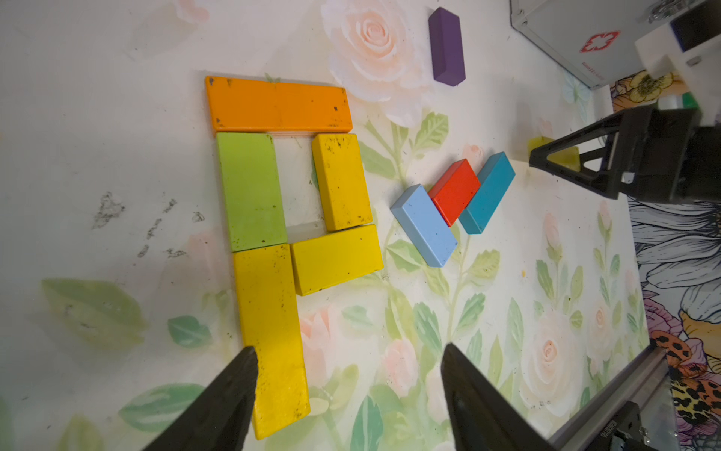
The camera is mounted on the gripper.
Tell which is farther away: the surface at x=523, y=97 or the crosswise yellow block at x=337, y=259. surface at x=523, y=97
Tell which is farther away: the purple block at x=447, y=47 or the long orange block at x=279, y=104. purple block
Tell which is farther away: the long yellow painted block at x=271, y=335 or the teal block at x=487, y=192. teal block
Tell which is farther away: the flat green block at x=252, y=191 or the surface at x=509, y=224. surface at x=509, y=224
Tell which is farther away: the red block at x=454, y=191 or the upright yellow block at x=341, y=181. red block
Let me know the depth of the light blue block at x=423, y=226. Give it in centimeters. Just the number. 19.8
